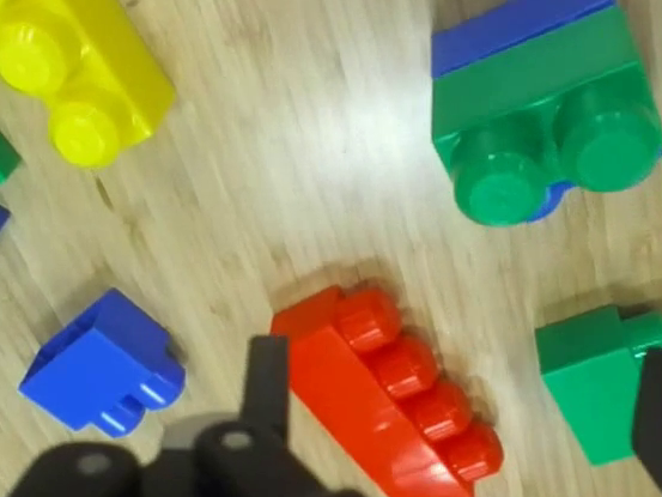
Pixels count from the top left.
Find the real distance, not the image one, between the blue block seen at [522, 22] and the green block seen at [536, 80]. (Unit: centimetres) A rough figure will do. Straight line: 4 centimetres.
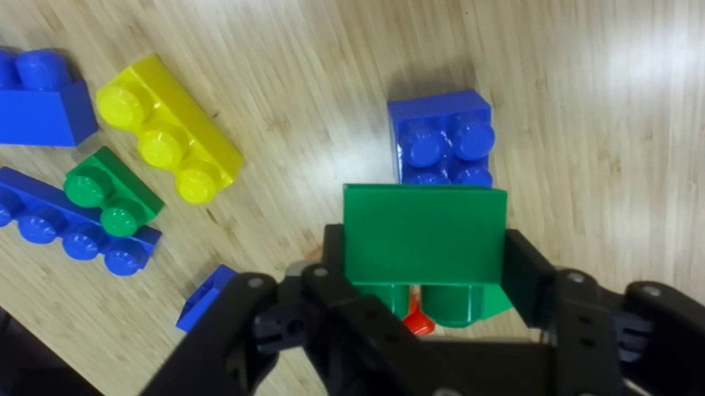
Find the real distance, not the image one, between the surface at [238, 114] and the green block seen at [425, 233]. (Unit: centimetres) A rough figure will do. Straight line: 21 centimetres.
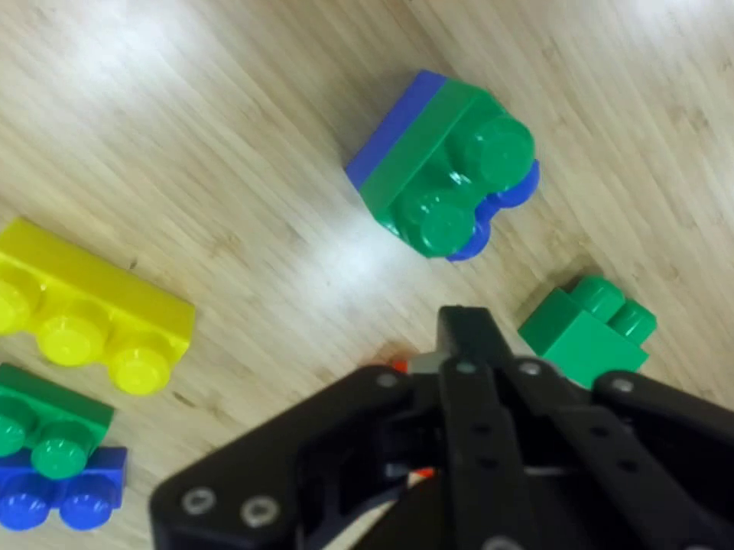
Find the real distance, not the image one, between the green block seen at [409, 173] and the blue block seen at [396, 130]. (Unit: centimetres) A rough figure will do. Straight line: 4 centimetres.
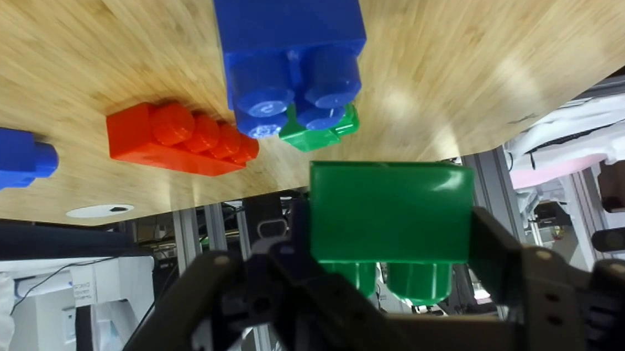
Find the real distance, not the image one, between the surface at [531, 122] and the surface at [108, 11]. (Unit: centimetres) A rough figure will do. Straight line: 54 centimetres.
